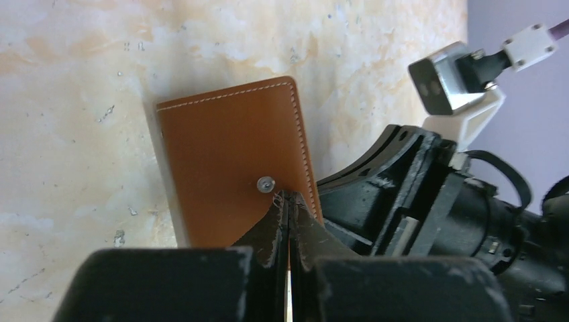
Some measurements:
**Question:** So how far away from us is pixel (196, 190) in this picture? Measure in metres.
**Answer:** Looks like 0.147 m.

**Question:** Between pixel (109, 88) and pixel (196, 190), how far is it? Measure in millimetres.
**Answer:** 67 mm

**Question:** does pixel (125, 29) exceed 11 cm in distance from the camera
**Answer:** yes

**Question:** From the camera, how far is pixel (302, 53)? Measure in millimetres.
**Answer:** That's 236 mm.

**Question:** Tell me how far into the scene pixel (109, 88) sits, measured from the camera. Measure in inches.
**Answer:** Its depth is about 5.7 in.

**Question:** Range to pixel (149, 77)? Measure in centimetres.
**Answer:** Roughly 15.7 cm from the viewpoint.

